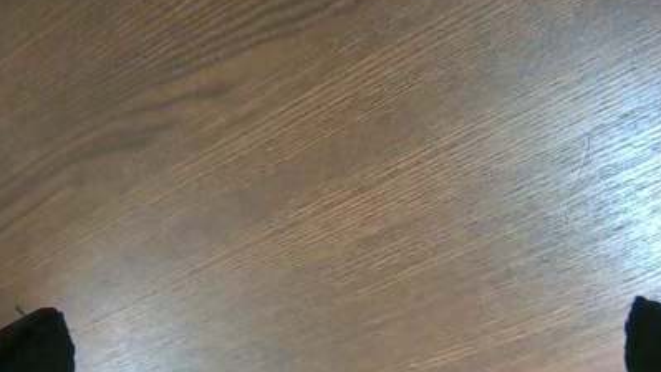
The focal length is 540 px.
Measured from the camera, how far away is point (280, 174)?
0.863 feet

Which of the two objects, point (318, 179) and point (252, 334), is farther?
point (252, 334)

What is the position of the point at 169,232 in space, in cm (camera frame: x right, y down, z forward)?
(-8.5, 2.4, 28.6)

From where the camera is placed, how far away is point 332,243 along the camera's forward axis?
27.8 cm

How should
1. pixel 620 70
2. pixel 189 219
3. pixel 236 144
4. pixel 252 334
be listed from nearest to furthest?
pixel 620 70, pixel 236 144, pixel 189 219, pixel 252 334

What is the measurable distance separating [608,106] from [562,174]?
1.43 inches

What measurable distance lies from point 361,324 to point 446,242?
6.9 cm

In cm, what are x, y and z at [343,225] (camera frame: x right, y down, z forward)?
(0.7, 1.9, 27.2)

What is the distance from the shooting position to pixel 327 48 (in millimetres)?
233

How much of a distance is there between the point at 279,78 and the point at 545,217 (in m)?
0.14

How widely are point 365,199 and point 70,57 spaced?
15.6cm

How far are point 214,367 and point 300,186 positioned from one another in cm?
13.4

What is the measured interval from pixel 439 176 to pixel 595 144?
0.07m

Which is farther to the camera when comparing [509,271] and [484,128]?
[509,271]

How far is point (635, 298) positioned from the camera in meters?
0.27

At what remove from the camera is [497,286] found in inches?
10.96

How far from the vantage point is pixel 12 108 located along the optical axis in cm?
26.3

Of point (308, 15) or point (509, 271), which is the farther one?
point (509, 271)

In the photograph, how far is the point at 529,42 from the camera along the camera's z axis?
22.2 centimetres

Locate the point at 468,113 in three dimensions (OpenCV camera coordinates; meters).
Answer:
(0.062, -0.033, 0.239)

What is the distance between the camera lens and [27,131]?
0.27 metres

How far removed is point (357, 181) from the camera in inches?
10.25

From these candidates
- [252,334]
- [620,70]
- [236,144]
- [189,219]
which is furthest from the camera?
[252,334]
